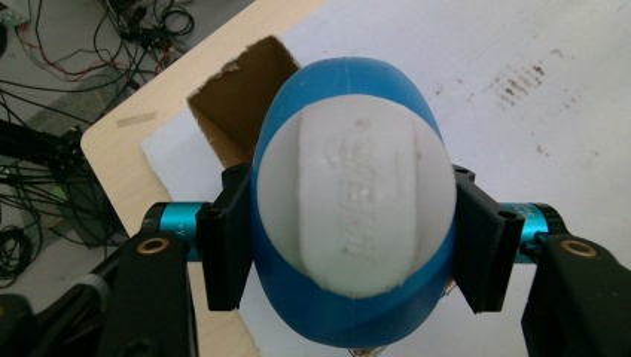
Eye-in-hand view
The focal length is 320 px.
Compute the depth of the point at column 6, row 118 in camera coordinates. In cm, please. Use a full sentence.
The distance between the lens and the point at column 6, row 118 is 131.6cm.

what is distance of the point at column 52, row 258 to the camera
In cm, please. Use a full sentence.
The point at column 52, row 258 appears at a camera distance of 123.4cm.

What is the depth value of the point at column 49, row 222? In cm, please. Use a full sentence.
In camera coordinates, the point at column 49, row 222 has a depth of 125.8cm.

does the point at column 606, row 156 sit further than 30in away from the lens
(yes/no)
No.

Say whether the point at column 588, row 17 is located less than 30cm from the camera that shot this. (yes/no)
No.

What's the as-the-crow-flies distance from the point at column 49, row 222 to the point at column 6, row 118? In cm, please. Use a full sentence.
The real-world distance between the point at column 49, row 222 and the point at column 6, row 118 is approximately 47.9cm.

